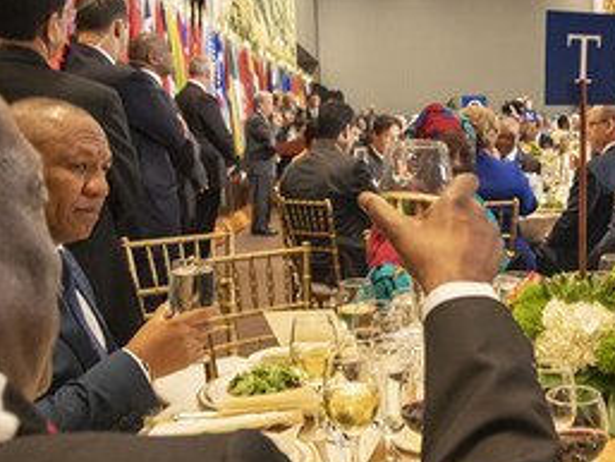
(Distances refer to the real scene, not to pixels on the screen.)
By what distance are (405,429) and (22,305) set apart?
943mm

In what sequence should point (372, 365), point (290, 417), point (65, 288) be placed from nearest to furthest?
point (372, 365) → point (290, 417) → point (65, 288)

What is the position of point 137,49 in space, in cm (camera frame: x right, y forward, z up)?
(-97, 569, 107)

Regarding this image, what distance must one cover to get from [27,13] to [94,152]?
1.49m

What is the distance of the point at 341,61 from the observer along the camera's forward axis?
26.7 meters

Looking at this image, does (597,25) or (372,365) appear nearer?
(372,365)

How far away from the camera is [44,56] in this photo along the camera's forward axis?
361 centimetres

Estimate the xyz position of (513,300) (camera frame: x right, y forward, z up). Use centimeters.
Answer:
(40, 176, -13)

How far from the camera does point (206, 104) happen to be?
6619 millimetres

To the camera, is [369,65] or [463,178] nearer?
[463,178]

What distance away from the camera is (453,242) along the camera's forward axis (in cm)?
109

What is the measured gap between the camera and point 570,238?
4.38 meters

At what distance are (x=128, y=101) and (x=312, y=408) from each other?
3263 mm

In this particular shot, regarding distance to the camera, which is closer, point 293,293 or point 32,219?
point 32,219

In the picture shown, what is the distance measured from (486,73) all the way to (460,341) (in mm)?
26131

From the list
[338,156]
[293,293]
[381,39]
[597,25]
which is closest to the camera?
[597,25]

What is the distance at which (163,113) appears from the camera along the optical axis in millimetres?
4876

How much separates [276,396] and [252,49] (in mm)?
10468

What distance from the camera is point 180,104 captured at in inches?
264

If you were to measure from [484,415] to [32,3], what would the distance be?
9.81 ft

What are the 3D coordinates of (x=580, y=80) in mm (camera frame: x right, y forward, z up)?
(898, 2948, 497)

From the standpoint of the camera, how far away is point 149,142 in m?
4.94

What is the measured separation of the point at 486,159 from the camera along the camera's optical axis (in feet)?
17.3
